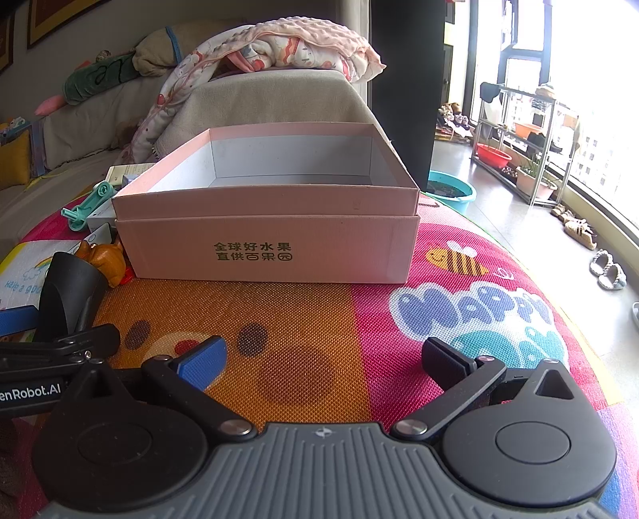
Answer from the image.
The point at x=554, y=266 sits 113.8 cm from the camera.
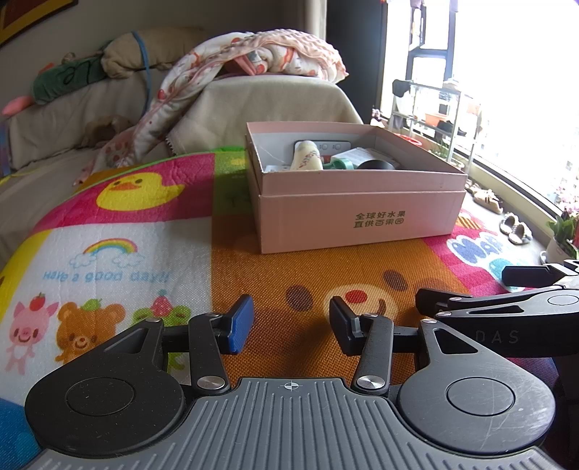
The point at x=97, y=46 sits 74.4 cm from the camera.
